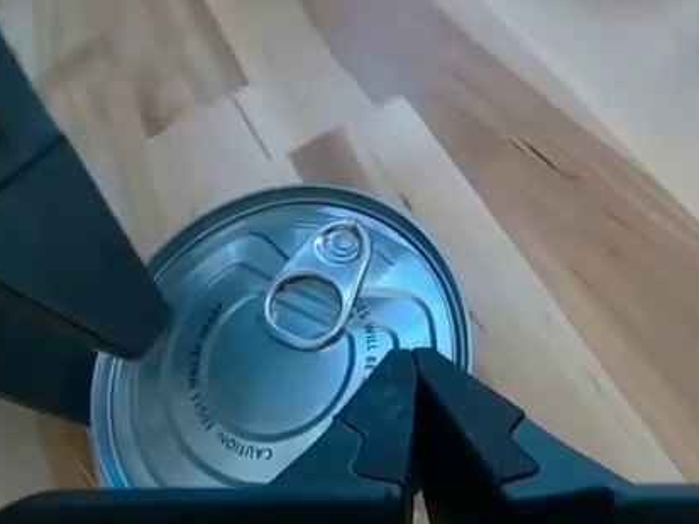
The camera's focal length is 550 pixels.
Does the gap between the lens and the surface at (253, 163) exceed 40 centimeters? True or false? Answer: false
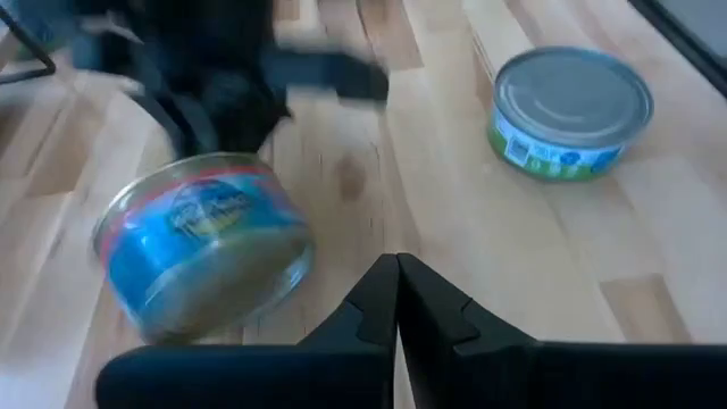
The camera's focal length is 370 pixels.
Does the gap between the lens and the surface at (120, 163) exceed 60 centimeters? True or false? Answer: false
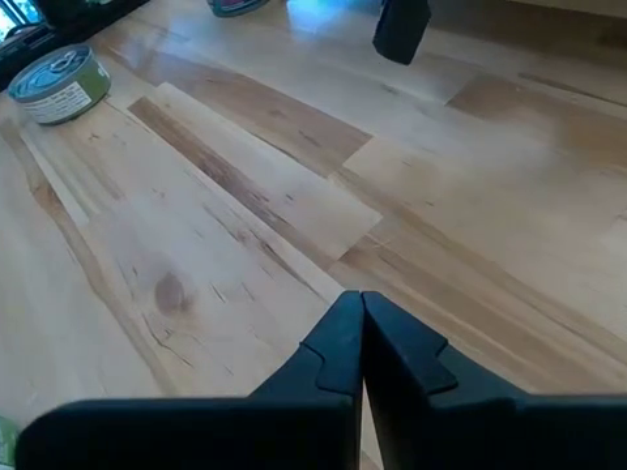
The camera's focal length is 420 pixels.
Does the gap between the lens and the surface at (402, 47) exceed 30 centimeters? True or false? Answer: false
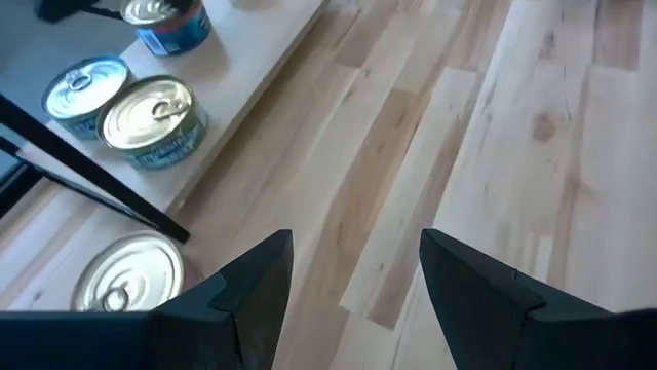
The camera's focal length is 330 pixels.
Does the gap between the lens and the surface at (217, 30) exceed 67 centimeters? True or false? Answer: false
